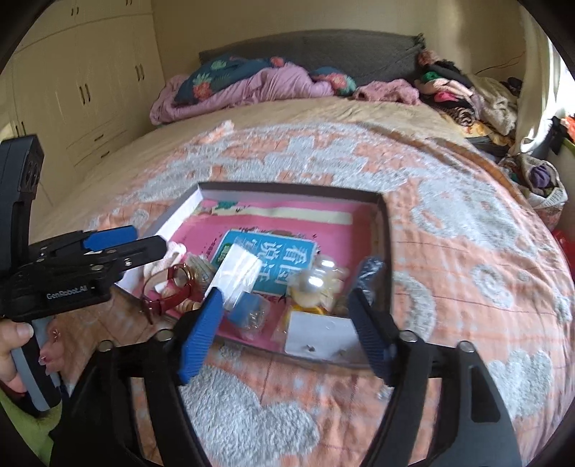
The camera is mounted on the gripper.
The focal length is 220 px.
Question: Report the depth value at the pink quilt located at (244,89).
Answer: ~1.206 metres

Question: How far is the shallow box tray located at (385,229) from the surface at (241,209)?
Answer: ~0.212 metres

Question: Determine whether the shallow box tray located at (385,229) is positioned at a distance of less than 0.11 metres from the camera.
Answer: nope

